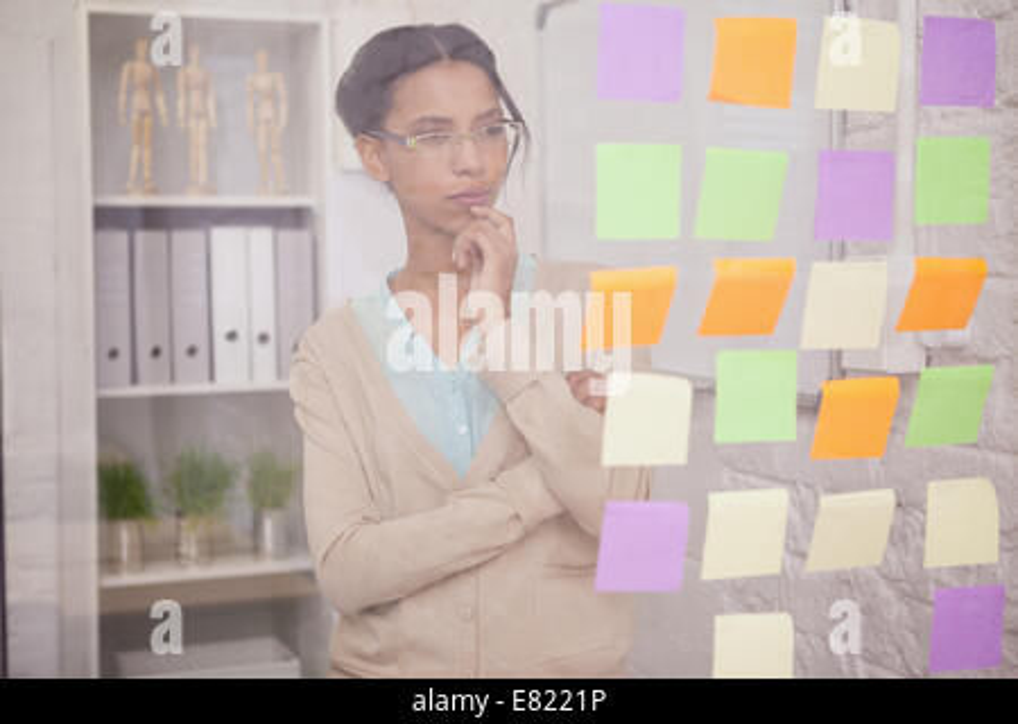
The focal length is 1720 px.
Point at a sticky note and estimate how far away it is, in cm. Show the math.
Location: (745, 535)
Opposite edges: (709, 580), (772, 489)
Span in the image = sqrt((772 - 709)^2 + (580 - 489)^2) = 111 px
Actual span ≈ 9.4 cm
Depth = focal length * actual span / span in the image = 1720 * 9.4 / 111 = 145.7 cm
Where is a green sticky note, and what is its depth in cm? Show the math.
Location: (639, 191)
Opposite edges: (634, 238), (641, 143)
Span in the image = sqrt((641 - 634)^2 + (238 - 143)^2) = 95 px
Actual span ≈ 7.8 cm
Depth = focal length * actual span / span in the image = 1720 * 7.8 / 95 = 141.2 cm
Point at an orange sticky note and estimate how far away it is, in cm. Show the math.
Location: (747, 295)
Opposite edges: (700, 333), (792, 259)
Span in the image = sqrt((792 - 700)^2 + (333 - 259)^2) = 118 px
Actual span ≈ 10.0 cm
Depth = focal length * actual span / span in the image = 1720 * 10.0 / 118 = 145.8 cm
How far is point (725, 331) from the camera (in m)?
1.438
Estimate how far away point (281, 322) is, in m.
1.353
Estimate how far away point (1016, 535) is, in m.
1.529
